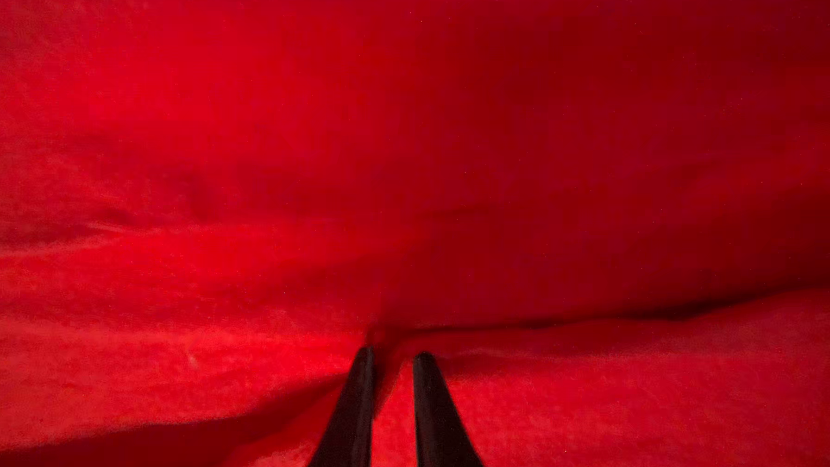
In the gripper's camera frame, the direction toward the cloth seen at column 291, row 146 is up.
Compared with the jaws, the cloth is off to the left.
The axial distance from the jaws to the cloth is 1.1 cm.
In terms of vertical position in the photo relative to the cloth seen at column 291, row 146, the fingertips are further down.
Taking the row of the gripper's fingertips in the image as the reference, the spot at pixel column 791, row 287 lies above it.
